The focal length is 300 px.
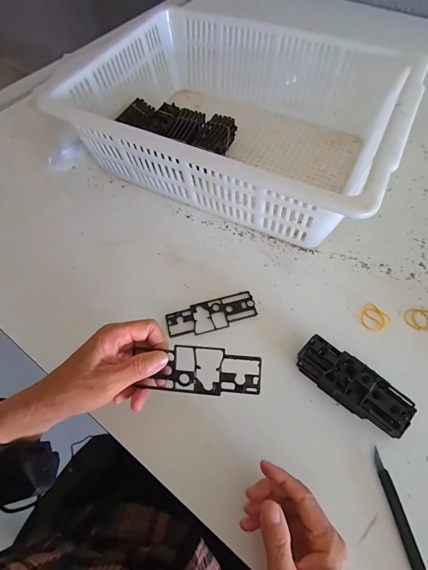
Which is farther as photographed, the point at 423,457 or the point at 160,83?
the point at 160,83

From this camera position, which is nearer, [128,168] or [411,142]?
[128,168]

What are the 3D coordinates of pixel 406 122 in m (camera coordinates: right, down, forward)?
(0.248, -0.209, 0.387)

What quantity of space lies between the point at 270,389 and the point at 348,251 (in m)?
0.238

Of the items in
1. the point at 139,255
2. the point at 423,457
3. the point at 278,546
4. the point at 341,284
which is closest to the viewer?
the point at 278,546

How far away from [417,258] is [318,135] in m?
0.298

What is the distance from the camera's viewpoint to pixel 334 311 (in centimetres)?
40.9

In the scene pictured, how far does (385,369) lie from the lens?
368 mm

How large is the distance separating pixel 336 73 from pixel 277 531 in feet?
2.160

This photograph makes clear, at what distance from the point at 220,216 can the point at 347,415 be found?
331 mm

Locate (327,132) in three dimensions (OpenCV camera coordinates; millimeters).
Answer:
(222, -299, 586)

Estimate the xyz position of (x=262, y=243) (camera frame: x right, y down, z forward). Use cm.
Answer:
(7.5, -6.5, 46.5)

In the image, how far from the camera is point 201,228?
1.589 feet

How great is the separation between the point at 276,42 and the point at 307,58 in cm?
6.4

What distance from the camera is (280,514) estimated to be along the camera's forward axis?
0.237 meters

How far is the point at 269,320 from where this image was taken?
40.3 cm

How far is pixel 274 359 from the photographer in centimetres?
38.3

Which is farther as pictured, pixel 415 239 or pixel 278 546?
pixel 415 239

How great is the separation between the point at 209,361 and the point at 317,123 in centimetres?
55.4

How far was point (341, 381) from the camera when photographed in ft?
1.085

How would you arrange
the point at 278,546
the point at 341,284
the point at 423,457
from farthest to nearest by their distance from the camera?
the point at 341,284, the point at 423,457, the point at 278,546

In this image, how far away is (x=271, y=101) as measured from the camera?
61.6cm

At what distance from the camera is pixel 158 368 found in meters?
0.273
